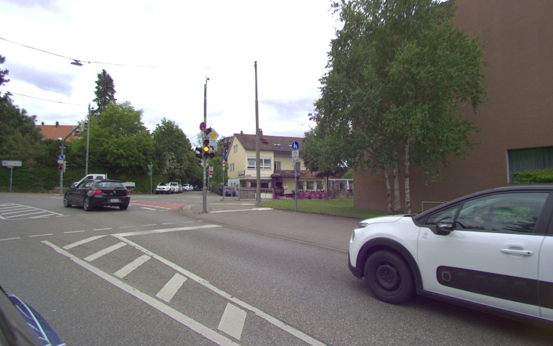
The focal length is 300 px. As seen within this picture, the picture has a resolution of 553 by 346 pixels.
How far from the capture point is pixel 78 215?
12152 millimetres

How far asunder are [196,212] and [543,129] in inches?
588

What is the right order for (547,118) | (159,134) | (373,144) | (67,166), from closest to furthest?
(373,144) < (547,118) < (67,166) < (159,134)

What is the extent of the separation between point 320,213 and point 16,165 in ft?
110

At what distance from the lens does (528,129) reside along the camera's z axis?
12238 millimetres

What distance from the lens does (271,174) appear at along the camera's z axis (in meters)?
46.1

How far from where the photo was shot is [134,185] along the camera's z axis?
33962 millimetres

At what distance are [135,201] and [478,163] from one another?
1537cm

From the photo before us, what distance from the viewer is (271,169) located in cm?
4623

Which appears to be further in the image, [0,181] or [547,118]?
[0,181]

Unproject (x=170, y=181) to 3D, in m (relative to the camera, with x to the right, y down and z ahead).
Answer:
(-18.22, 1.35, 51.21)

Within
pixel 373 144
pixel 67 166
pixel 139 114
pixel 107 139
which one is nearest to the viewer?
pixel 373 144

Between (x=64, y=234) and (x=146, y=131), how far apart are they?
35788 millimetres

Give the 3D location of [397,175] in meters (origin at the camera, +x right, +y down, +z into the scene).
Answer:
(5.46, 0.12, 13.59)

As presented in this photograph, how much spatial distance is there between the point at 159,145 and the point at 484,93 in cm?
4662

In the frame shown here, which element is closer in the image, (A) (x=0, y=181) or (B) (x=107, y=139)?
(A) (x=0, y=181)

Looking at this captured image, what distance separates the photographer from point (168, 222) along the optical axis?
1077 centimetres

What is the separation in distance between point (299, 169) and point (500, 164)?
37.4 m

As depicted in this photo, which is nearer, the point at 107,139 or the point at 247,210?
the point at 247,210

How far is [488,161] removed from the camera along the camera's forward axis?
13.2 m

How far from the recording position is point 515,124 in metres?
12.6

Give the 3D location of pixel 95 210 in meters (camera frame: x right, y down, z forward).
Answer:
(-7.56, 1.51, 12.48)

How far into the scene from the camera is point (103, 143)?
3623 cm
